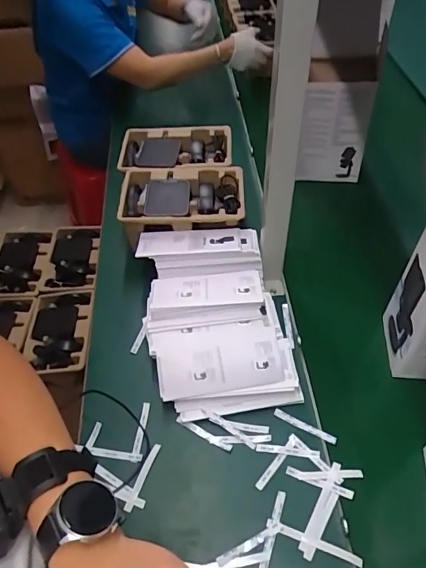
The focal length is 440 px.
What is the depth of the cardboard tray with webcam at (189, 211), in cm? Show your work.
Endpoints: (117, 212), (245, 205)
Real size ~ 24.1 cm
Apparent size = sqrt((245 - 117)**2 + (212 - 205)**2) = 128 px
Depth = focal length * real size / apparent size = 440 * 24.1 / 128 = 82.8 cm
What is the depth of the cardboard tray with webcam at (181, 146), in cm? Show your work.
Endpoints: (120, 151), (231, 147)
Real size ~ 23.2 cm
Apparent size = sqrt((231 - 120)**2 + (151 - 147)**2) = 111 px
Depth = focal length * real size / apparent size = 440 * 23.2 / 111 = 92.0 cm
